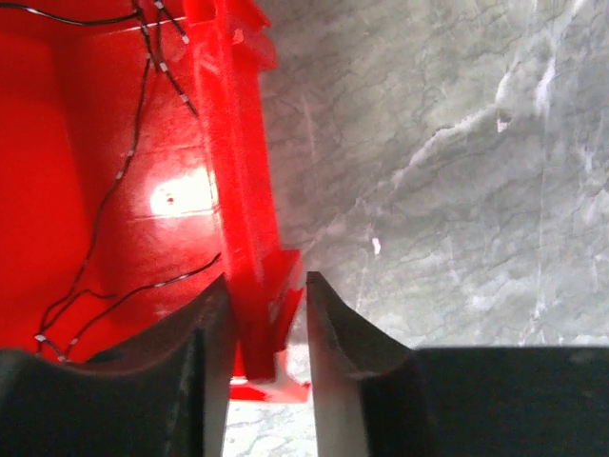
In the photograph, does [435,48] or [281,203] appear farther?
[281,203]

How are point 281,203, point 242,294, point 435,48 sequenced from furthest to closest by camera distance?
point 281,203, point 435,48, point 242,294

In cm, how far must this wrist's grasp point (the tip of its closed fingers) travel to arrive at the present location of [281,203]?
5.2

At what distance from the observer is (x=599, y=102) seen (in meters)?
0.166

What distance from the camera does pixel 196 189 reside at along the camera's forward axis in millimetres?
190

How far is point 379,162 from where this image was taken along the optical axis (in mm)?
182

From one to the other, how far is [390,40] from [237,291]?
0.402 ft

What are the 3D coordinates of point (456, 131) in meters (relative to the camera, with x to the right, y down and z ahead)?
(0.063, -0.040, 0.175)

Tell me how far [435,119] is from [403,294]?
79mm

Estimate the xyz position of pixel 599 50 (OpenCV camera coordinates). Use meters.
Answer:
(0.114, -0.068, 0.162)

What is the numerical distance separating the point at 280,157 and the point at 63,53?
0.361 feet

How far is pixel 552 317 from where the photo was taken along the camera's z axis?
186mm

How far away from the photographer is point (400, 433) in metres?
0.036

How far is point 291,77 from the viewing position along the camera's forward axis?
179 mm

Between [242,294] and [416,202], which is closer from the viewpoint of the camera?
[242,294]

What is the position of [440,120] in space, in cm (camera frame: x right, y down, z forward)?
(5.7, -4.5, 17.5)

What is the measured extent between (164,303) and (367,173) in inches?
4.61

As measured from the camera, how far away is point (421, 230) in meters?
0.186

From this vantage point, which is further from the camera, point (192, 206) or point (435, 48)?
point (192, 206)

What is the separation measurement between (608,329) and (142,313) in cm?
21.5

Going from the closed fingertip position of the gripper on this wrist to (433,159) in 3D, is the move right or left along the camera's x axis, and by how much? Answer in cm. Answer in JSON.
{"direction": "right", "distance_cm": 6.7}

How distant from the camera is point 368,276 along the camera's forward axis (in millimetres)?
193

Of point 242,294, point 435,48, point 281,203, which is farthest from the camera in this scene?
point 281,203

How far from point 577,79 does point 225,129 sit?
0.473 ft

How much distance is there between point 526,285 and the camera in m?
0.185

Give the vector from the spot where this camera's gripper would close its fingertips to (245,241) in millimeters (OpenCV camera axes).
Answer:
(-4, -14, -35)

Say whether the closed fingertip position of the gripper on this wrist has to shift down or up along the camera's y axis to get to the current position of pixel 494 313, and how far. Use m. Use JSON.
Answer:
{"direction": "down", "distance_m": 0.020}
